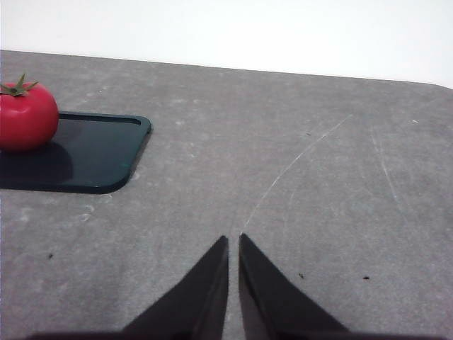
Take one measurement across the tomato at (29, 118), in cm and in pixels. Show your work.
Physical span ≈ 7.2 cm
Endpoints: (29, 83), (29, 149)
Span in the image = 149 - 83 = 66 px
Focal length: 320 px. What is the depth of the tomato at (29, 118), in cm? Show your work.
Distance from the camera = focal length * physical span / span in the image = 320 * 7.2 / 66 = 34.9 cm
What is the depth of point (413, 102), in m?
0.611
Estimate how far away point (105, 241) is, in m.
0.266
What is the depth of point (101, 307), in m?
0.218
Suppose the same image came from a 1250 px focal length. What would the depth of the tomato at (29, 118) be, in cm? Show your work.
Distance from the camera = focal length * physical span / span in the image = 1250 * 7.2 / 66 = 136.4 cm
